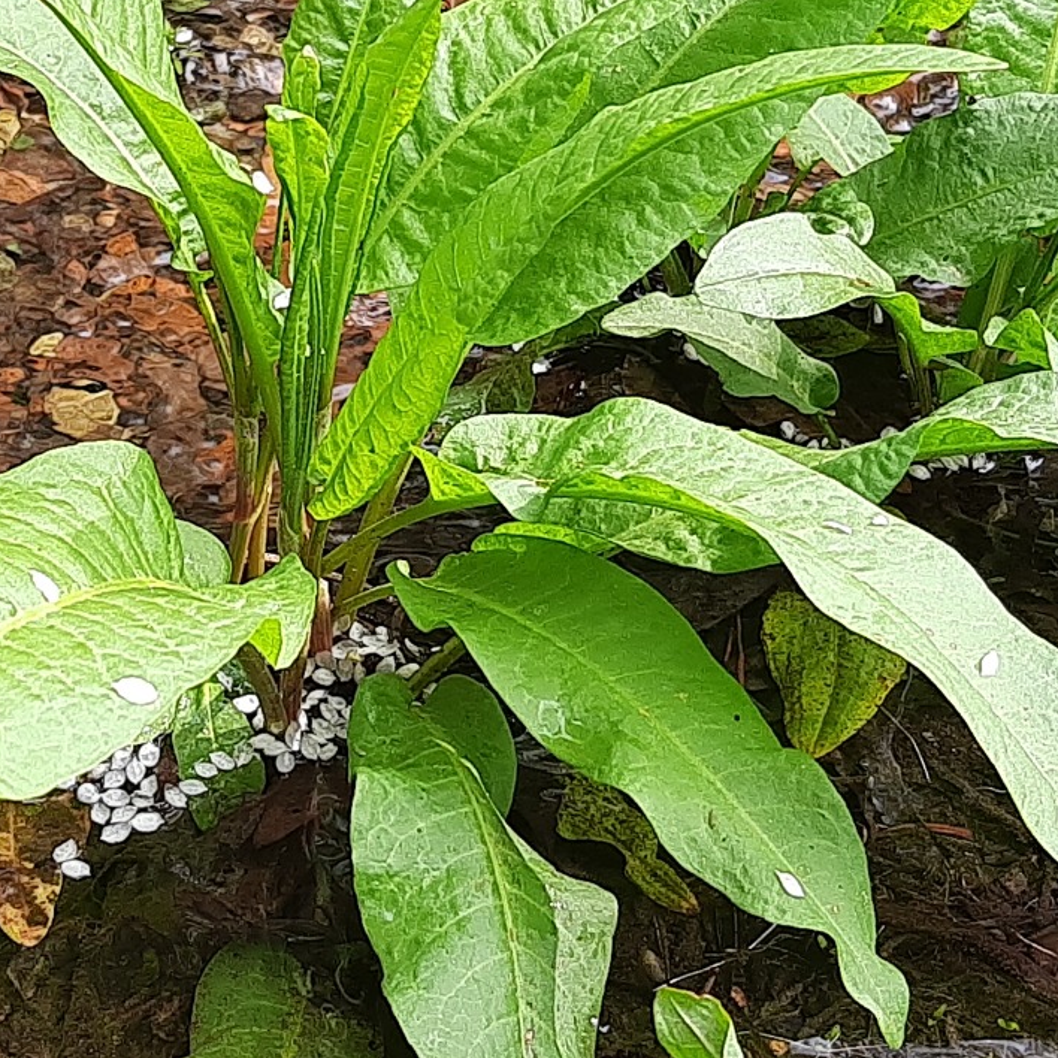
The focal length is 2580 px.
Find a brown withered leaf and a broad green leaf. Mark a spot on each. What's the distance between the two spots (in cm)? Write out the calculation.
Brown withered leaf: pixel (20, 859), depth: about 74.8 cm
Broad green leaf: pixel (697, 8), depth: about 70.8 cm
Offset in the image plane: about 30.8 cm
Depth offset = 74.8 - 70.8 = 4.0 cm
Straight-line distance = sqrt(offset in the image plane^2 + depth offset^2) = sqrt(30.8^2 + 4.0^2) = 31.1 cm
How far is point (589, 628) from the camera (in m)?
0.698
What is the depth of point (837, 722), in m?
0.761
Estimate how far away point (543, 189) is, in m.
0.652
